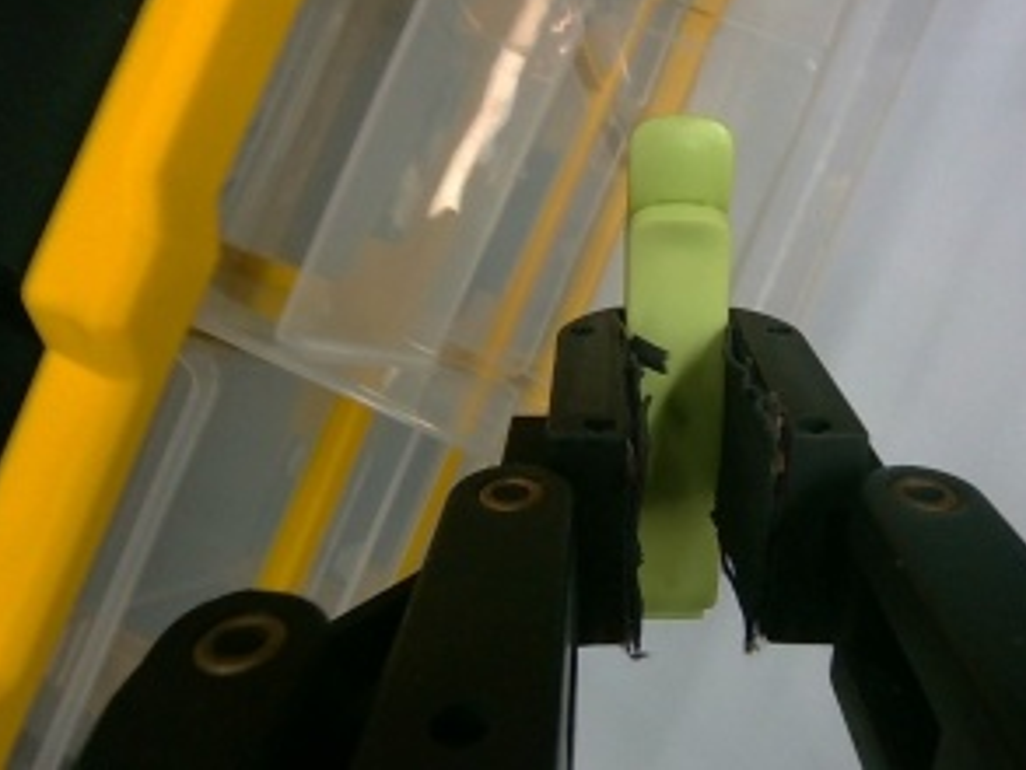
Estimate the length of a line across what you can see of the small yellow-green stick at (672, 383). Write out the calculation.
True size ≈ 5.9 cm
Edge pixels: (663, 618), (684, 118)
Size in the image = √((684 − 663)² + (618 − 118)²) = 500 px
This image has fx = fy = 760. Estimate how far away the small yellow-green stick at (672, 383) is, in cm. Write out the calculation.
Distance from the camera = focal length × true size / size in the image = 760 × 5.9 / 500 = 9.0 cm
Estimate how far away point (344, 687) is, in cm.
6.1
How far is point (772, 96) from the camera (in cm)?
41.1
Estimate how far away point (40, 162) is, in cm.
11.2
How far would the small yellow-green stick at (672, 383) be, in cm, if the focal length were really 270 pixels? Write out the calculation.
Distance from the camera = focal length × true size / size in the image = 270 × 5.9 / 500 = 3.2 cm
